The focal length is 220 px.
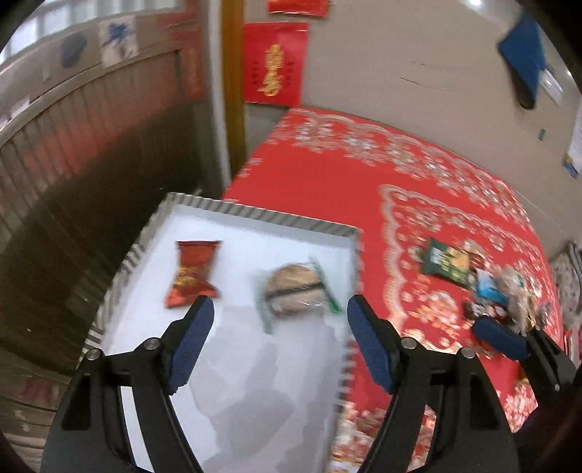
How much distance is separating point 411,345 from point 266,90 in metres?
0.67

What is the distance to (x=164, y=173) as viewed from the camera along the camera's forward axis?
0.45 meters

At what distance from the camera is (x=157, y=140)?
1.255ft

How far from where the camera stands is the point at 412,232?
0.28 m

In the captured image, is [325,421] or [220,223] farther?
[220,223]

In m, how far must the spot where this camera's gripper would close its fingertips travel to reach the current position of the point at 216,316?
0.10

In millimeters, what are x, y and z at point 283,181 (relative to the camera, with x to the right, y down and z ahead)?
(5, -86, 329)

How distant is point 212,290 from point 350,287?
13.1cm

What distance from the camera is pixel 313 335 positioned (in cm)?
19.3

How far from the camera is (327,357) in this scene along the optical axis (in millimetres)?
180

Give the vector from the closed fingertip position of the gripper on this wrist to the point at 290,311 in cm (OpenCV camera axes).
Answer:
(0.9, 2.7, 5.5)

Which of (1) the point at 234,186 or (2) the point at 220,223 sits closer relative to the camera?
(2) the point at 220,223

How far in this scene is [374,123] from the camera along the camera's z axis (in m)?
0.52

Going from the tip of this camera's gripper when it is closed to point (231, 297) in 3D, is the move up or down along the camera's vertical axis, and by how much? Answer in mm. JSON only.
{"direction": "down", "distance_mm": 22}

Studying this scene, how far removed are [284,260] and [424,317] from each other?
17.7cm

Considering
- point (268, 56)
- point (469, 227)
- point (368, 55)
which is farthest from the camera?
point (268, 56)

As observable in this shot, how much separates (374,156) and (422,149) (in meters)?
0.20

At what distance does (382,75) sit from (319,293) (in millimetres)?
586

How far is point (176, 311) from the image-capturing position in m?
0.20

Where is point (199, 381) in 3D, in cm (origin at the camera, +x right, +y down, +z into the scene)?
(-7.0, 12.4, 15.8)

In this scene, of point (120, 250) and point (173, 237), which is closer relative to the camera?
point (173, 237)

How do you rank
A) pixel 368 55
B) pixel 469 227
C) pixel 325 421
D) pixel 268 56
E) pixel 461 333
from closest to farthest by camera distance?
pixel 325 421
pixel 461 333
pixel 469 227
pixel 368 55
pixel 268 56

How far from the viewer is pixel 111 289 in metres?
0.17

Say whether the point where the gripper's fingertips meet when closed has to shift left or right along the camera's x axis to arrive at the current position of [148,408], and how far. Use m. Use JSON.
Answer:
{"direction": "left", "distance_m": 0.038}

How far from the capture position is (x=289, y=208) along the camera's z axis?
0.967 feet

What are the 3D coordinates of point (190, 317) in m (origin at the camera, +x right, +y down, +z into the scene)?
(-0.042, 0.036, 0.094)

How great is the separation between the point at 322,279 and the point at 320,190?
0.16 meters
